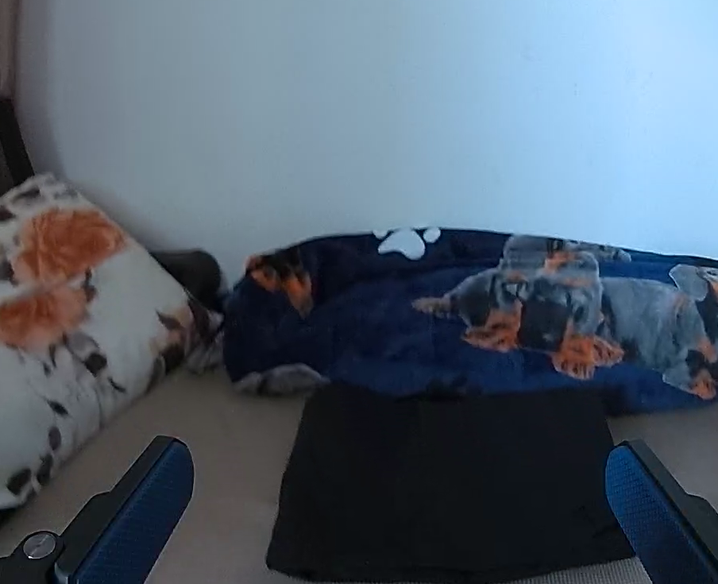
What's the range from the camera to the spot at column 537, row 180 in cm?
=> around 63.3 centimetres
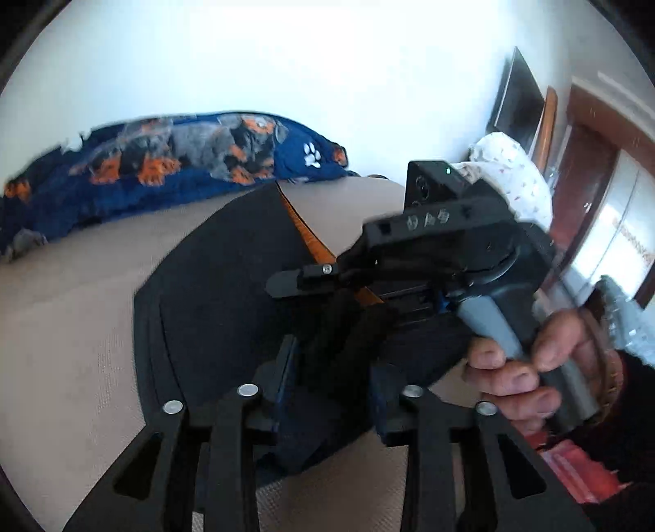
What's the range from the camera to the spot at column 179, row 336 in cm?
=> around 20.1 centimetres
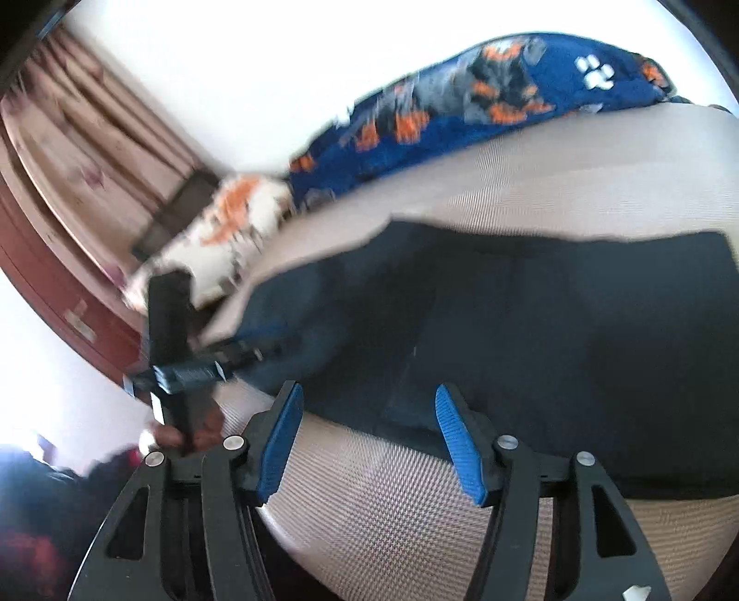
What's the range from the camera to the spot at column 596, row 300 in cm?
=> around 14.3 centimetres
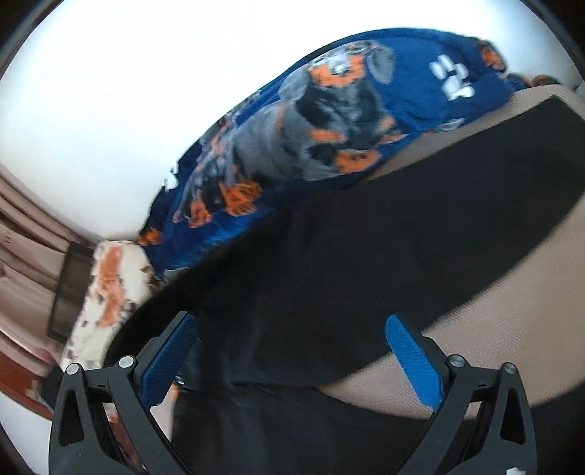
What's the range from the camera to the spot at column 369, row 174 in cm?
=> around 28.3 centimetres
